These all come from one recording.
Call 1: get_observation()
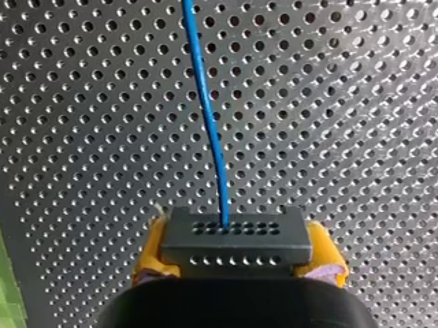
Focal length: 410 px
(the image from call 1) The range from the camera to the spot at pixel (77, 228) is 0.443m.
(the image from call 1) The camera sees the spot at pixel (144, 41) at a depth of 0.348m.
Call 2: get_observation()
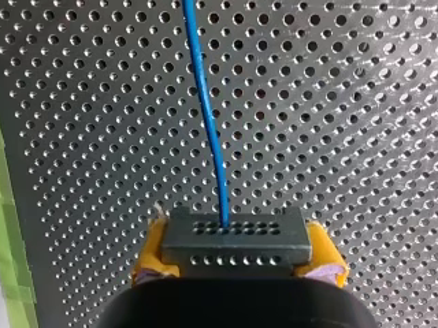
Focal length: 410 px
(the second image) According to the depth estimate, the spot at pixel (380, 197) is 0.385m from the camera.
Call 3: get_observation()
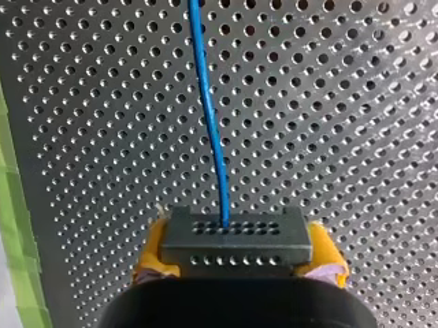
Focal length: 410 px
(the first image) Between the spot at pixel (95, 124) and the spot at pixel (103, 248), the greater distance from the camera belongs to the spot at pixel (103, 248).
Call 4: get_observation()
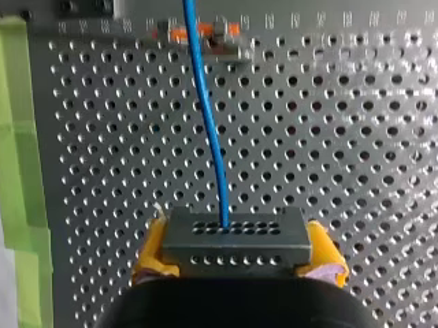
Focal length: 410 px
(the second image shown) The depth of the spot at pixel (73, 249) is 0.470m.
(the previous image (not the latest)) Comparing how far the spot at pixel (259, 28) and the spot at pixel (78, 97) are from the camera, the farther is the spot at pixel (78, 97).
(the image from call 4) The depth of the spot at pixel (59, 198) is 0.400m.
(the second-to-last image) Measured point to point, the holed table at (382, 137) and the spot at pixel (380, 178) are 0.042m apart.
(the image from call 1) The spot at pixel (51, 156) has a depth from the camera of 0.407m.
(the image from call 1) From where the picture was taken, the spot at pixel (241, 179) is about 0.401m away.
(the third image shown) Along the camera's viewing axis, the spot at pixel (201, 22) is 0.337m out.
